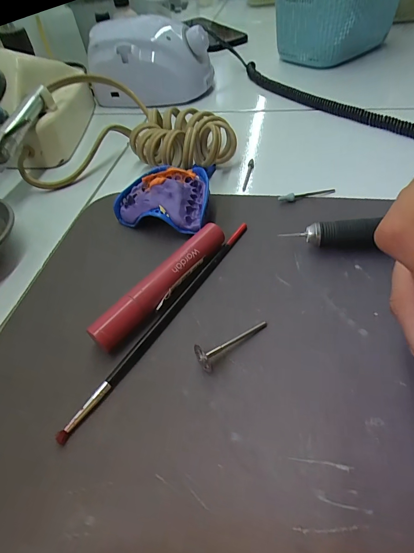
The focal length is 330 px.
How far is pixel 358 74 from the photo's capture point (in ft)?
1.65

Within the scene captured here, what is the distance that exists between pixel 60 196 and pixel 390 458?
31.0 cm

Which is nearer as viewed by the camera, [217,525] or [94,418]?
[217,525]

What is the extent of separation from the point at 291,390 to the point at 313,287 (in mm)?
67

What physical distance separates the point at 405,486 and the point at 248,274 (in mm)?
131

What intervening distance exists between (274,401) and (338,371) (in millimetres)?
37

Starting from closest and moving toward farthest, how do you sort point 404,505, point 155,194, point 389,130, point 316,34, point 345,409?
point 404,505 < point 345,409 < point 155,194 < point 389,130 < point 316,34

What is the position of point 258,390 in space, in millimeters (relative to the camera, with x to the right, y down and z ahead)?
(26, 57, 162)

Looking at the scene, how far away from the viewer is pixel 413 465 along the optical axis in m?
0.14

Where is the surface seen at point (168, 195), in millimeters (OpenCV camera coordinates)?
(-29, -60, 239)

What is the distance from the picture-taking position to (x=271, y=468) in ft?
0.46

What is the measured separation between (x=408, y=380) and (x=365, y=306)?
0.04 metres

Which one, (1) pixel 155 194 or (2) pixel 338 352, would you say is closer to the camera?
(2) pixel 338 352

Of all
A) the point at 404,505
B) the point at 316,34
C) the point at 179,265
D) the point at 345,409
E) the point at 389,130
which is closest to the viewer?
the point at 404,505

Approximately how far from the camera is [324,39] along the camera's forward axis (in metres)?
0.42

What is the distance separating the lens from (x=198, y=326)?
191 mm

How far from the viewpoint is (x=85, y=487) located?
5.61 inches

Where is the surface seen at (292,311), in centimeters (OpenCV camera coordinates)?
(5.0, 2.1, 19.0)

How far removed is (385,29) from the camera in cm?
47.3

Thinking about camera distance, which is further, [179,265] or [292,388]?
[179,265]

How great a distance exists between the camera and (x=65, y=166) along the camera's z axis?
33.5 cm

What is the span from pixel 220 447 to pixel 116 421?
5.2 centimetres

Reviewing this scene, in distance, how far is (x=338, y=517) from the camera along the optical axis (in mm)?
126
